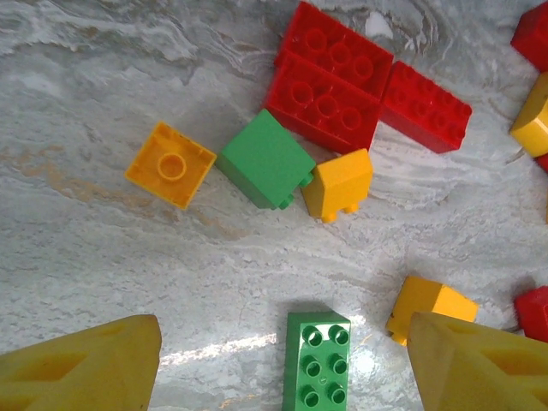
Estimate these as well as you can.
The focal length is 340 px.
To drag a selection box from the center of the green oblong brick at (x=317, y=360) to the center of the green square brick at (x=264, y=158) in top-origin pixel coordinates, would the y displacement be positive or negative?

Negative

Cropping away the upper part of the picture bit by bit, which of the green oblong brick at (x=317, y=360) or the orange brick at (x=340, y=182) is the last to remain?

The green oblong brick

